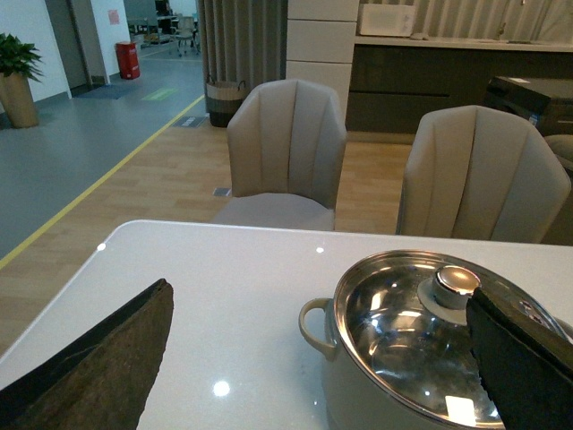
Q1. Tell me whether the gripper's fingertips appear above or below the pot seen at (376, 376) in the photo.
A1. In the photo, the gripper's fingertips are above the pot seen at (376, 376).

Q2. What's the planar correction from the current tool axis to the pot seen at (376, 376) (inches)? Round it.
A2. Move the gripper 3 in right and 9 in down.

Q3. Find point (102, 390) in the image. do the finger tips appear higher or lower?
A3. In the image, the finger tips appear higher than point (102, 390).

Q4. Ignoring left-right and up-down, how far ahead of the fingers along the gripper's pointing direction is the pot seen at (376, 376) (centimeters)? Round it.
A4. The pot seen at (376, 376): 13 cm.

